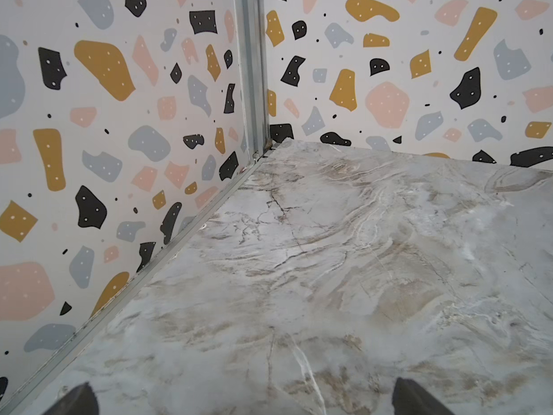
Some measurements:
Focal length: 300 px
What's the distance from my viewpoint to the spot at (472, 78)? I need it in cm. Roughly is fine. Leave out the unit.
41

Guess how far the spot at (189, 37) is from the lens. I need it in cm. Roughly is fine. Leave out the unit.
37

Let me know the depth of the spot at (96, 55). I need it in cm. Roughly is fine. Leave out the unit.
27

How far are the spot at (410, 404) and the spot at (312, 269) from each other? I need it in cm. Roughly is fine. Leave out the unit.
20

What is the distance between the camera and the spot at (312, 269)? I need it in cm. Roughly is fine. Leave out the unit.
28

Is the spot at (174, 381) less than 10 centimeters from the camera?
No.

